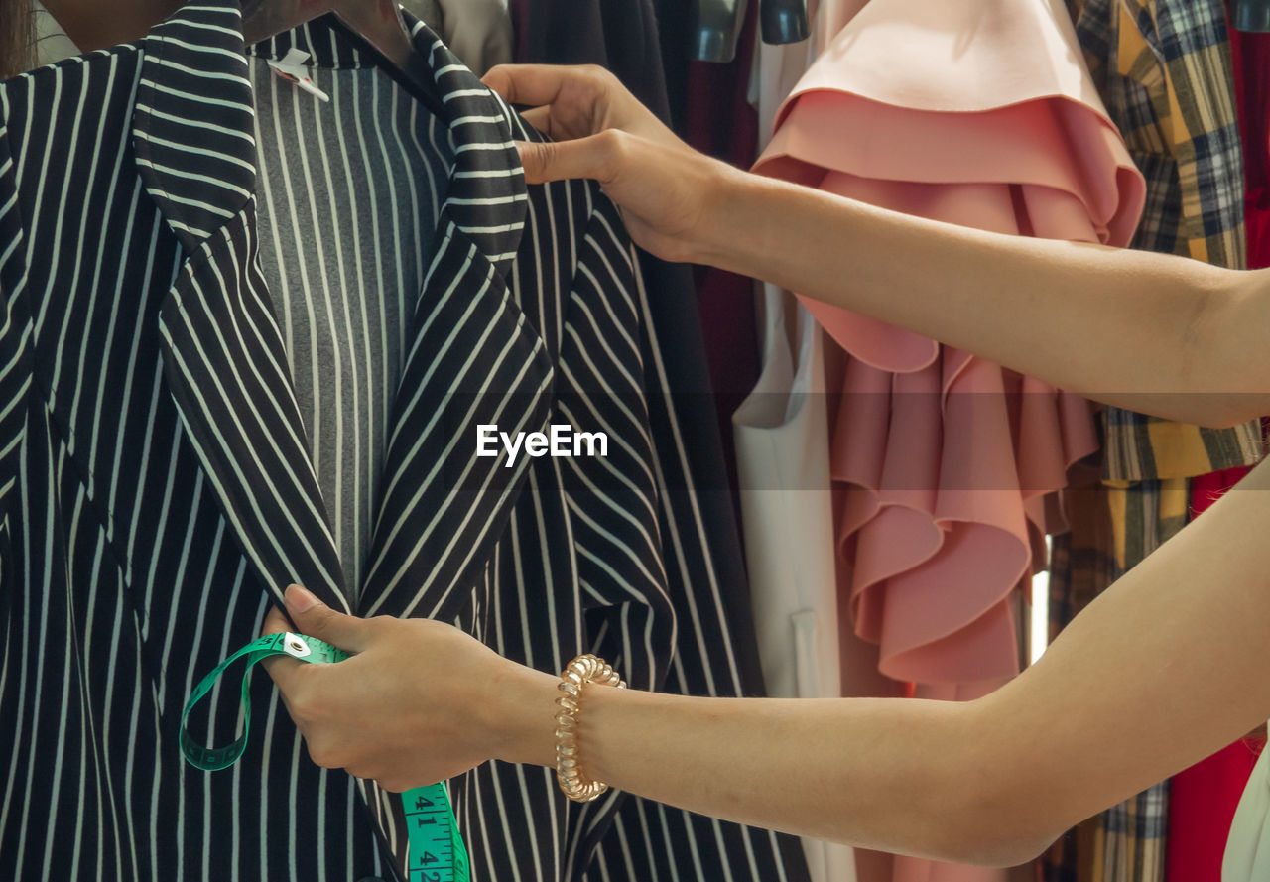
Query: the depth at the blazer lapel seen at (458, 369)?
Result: Approximately 0.796 m.
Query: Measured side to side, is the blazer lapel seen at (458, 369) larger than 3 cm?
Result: Yep.
